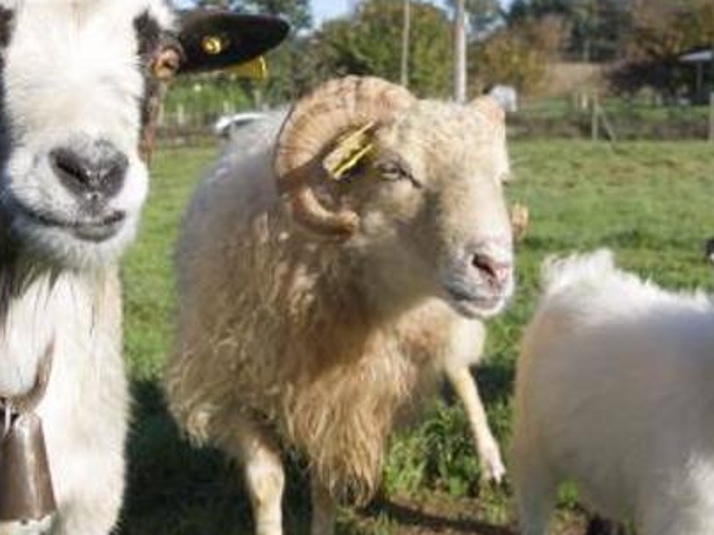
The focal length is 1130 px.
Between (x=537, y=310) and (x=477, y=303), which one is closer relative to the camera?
(x=477, y=303)

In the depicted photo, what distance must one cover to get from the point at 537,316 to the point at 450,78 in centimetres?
3581

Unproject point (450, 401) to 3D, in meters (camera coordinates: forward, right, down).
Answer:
(6.38, 0.53, 0.76)

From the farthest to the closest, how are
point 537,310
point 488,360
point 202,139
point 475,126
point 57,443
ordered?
point 202,139, point 488,360, point 537,310, point 475,126, point 57,443

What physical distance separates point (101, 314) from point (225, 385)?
1006mm

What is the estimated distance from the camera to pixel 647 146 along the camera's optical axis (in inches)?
1092

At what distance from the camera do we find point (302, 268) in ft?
13.9

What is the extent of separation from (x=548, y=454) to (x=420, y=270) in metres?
0.86

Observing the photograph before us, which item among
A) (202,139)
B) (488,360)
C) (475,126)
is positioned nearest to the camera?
(475,126)

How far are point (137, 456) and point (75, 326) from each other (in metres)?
2.43

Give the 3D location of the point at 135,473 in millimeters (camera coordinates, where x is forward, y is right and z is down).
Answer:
(5429, -1028, 968)

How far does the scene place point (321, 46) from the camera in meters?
40.5

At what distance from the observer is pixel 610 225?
13.2 meters

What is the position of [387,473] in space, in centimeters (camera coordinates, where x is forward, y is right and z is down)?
(522, 14, 95)

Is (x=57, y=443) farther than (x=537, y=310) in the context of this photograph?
No

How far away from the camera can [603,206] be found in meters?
15.6

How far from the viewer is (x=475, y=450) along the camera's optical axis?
5.59 m

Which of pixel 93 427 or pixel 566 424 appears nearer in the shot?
pixel 93 427

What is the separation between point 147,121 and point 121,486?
125 centimetres

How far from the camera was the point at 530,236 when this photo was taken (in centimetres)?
1242

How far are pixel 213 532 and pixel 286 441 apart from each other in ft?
1.90

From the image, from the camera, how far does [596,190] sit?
19.3 metres

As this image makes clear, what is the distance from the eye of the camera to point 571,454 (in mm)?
4041
